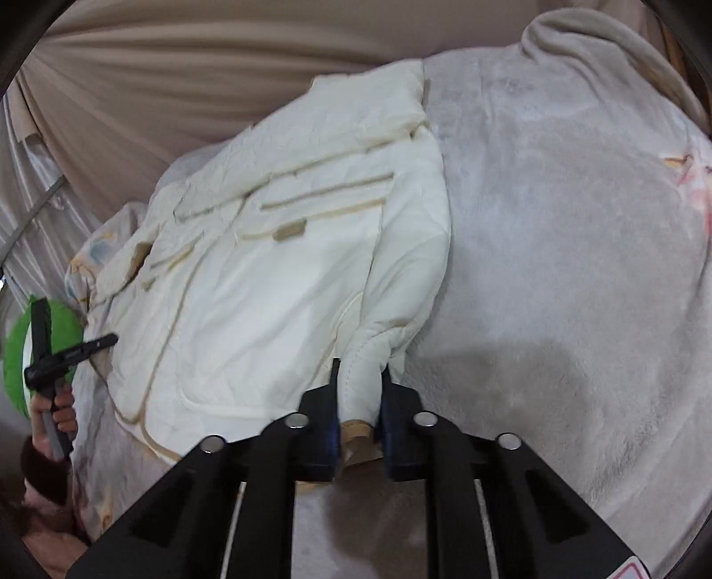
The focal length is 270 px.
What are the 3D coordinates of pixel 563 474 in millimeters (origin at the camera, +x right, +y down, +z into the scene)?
(92, 79, 78)

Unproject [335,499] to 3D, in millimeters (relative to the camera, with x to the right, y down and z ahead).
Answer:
(-11, 100, 111)

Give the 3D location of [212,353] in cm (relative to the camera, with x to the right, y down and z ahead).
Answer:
(-11.2, 4.2, 18.8)

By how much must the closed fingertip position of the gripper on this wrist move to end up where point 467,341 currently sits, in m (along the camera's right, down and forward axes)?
(0.055, -0.014, 0.004)

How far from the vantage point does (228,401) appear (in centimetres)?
16.1

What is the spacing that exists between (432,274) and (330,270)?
0.074 m

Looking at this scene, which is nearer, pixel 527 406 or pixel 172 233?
pixel 527 406

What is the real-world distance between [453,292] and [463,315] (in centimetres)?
1.5

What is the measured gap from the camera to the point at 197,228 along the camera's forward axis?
1.171 feet

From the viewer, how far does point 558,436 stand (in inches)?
3.52

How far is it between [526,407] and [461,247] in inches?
4.00

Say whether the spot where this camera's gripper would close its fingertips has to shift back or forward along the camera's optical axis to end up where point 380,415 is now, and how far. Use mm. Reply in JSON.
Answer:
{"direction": "back", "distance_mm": 40}

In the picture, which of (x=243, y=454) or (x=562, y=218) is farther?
(x=562, y=218)

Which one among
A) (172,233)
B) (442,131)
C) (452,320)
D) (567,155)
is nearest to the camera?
(452,320)

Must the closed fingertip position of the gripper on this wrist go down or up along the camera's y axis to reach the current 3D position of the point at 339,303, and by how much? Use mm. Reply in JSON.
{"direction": "up", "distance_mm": 33}

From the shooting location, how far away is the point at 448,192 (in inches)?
7.53

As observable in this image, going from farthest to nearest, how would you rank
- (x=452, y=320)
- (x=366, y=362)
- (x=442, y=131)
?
1. (x=442, y=131)
2. (x=452, y=320)
3. (x=366, y=362)

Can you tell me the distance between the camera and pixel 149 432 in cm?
17.6

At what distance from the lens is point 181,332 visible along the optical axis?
0.229 meters

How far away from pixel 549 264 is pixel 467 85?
29.0cm

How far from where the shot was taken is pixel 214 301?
22.5cm

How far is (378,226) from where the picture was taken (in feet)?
0.612

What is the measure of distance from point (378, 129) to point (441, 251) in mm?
185

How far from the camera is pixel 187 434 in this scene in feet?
0.531

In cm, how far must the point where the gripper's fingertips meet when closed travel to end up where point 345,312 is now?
4.2

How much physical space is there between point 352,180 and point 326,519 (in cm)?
24.9

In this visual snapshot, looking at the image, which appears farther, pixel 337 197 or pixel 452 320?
pixel 337 197
